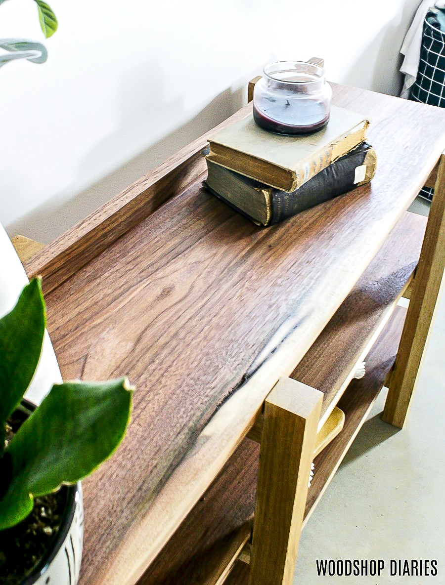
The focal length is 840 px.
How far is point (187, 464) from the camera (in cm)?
79.0
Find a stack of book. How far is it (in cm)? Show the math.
Pixel: (288, 167)
Opposite edges: (203, 183), (374, 151)
Apparent size = sqrt((374 - 203)^2 + (183 - 151)^2) = 174 px
Physical size ≈ 21.9 cm
Distance = focal length * physical size / apparent size = 840 * 21.9 / 174 = 105.7 cm
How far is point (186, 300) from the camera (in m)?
0.952
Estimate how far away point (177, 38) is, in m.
1.154
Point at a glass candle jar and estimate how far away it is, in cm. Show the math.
Pixel: (292, 98)
Opposite edges: (253, 105), (331, 90)
Apparent size = sqrt((331 - 253)^2 + (105 - 90)^2) = 79 px
Physical size ≈ 10.1 cm
Distance = focal length * physical size / apparent size = 840 * 10.1 / 79 = 107.4 cm
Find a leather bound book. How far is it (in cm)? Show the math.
Pixel: (296, 200)
Opposite edges: (216, 196), (375, 172)
Apparent size = sqrt((375 - 216)^2 + (196 - 172)^2) = 161 px
Physical size ≈ 20.4 cm
Distance = focal length * physical size / apparent size = 840 * 20.4 / 161 = 106.4 cm
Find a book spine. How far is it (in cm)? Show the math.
Pixel: (326, 184)
Opposite edges: (270, 218), (375, 156)
Apparent size = sqrt((375 - 270)^2 + (218 - 156)^2) = 122 px
Physical size ≈ 15.5 cm
Distance = focal length * physical size / apparent size = 840 * 15.5 / 122 = 106.7 cm
